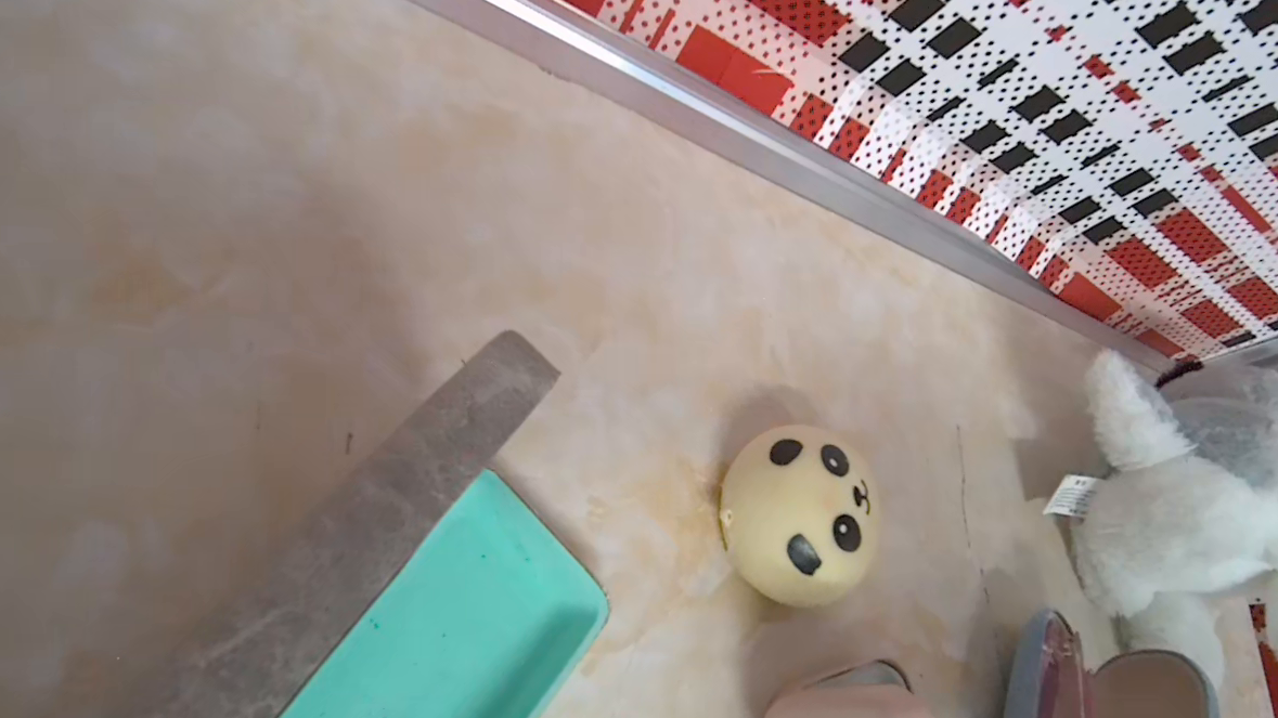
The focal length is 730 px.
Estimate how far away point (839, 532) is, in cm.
27.2
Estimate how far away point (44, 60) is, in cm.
20.3
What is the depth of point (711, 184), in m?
0.345
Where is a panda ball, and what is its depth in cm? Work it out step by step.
Pixel: (803, 514)
Endpoints: (718, 525), (877, 507)
Span in pixels = √((877 − 718)² + (525 − 507)²) = 160 px
True span ≈ 6.1 cm
Distance = focal length × true span / span in pixels = 730 × 6.1 / 160 = 27.8 cm
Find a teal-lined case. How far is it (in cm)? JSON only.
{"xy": [386, 693], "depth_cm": 20.9}
